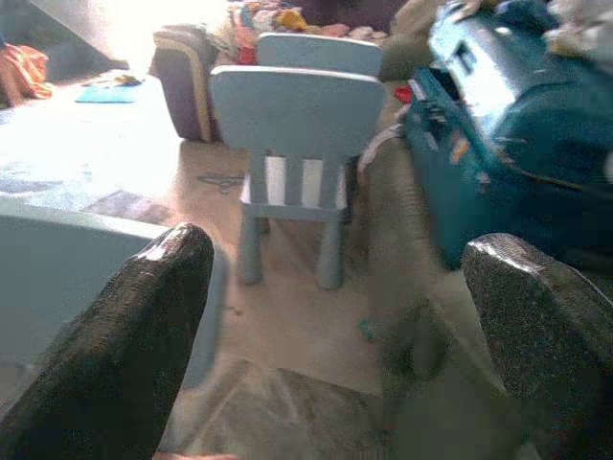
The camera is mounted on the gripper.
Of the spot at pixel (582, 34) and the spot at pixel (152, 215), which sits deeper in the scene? spot at pixel (152, 215)
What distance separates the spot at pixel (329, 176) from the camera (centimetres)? 99.7
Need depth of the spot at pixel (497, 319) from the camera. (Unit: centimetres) 8.5
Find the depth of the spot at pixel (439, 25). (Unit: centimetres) 91.6
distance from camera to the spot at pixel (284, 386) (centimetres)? 94.6
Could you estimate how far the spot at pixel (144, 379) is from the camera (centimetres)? 6.5
